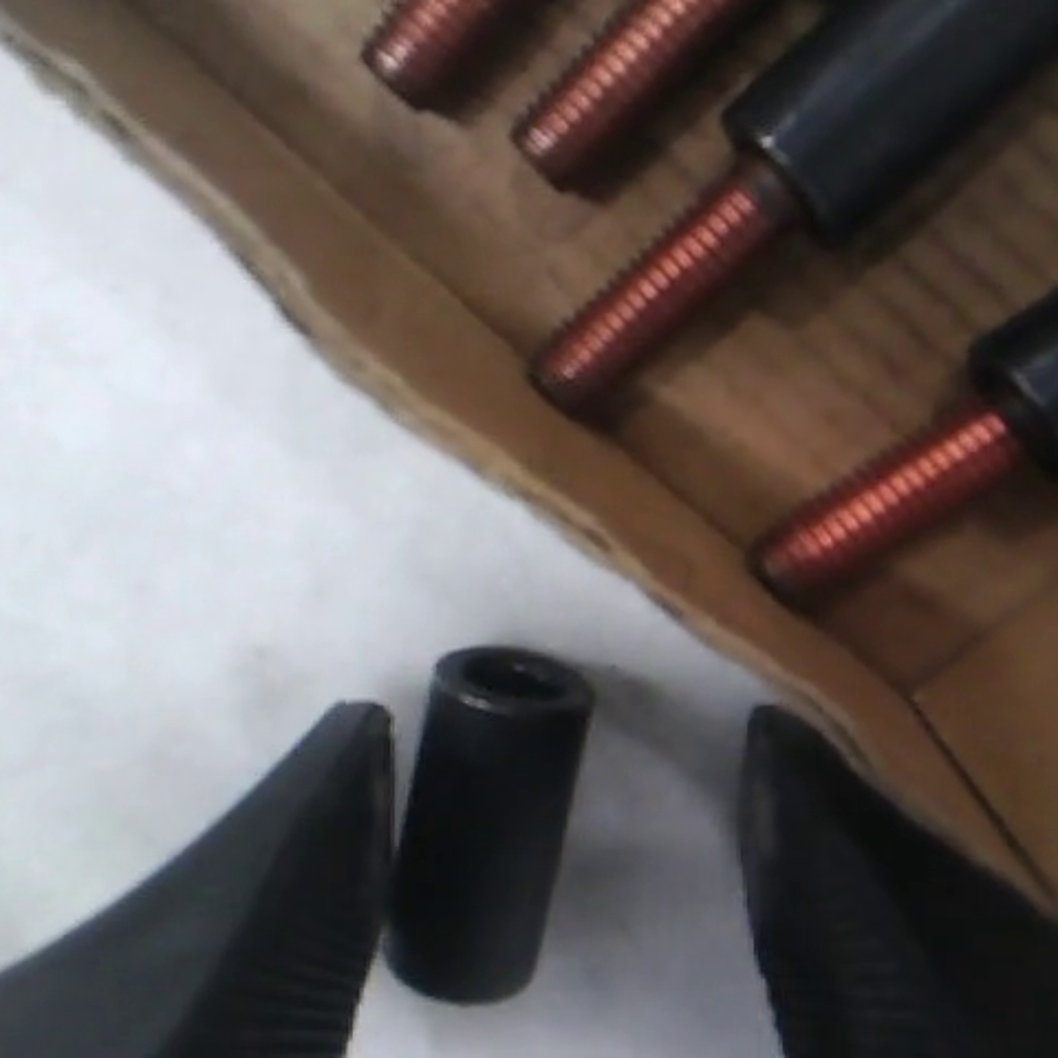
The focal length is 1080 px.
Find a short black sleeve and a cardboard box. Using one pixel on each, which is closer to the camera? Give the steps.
Short black sleeve: at (483, 818), depth ≈ 11.4 cm
Cardboard box: at (534, 497), depth ≈ 9.0 cm
Depths: 9.0 < 11.4
Closer: cardboard box
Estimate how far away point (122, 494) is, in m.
0.127
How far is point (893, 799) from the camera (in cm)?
9.4
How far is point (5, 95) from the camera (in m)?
0.120
